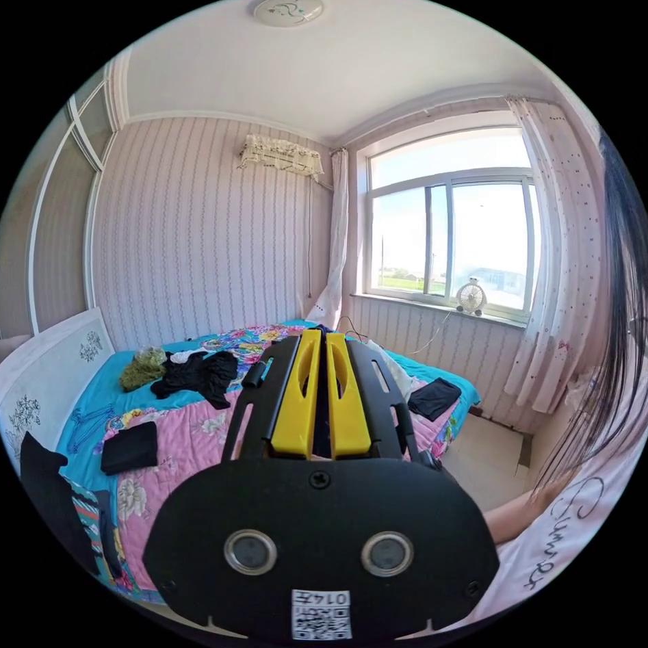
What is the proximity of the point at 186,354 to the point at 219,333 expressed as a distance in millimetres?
682

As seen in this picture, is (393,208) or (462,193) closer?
(462,193)

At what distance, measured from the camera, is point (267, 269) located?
7.427 ft

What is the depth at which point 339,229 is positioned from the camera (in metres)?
2.404

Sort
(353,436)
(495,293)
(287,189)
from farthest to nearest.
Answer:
1. (287,189)
2. (495,293)
3. (353,436)

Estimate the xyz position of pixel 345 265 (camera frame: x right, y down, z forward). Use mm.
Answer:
(293, -814, 2616)

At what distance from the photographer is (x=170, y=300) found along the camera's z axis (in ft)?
5.424

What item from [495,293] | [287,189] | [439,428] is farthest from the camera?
[287,189]

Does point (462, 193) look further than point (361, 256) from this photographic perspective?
No

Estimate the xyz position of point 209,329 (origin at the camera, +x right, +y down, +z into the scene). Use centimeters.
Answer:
(-131.6, 5.7, 199.7)

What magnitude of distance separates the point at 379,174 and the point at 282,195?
1.403 metres

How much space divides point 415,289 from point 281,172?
2.227 m

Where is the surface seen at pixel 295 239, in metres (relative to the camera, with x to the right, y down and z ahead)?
(-0.381, -1.112, 2.380)

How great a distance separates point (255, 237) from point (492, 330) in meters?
2.677

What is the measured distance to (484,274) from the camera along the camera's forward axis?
1.425 meters

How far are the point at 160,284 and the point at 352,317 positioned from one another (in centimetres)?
241.0

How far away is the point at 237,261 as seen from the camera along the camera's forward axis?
2.027 m

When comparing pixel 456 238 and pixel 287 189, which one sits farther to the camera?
pixel 287 189

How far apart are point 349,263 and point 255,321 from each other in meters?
1.460

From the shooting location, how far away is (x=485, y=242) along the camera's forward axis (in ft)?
4.438

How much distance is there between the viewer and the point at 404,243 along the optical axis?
2103 mm

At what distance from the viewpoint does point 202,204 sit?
1.600 m

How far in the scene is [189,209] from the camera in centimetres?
152.9
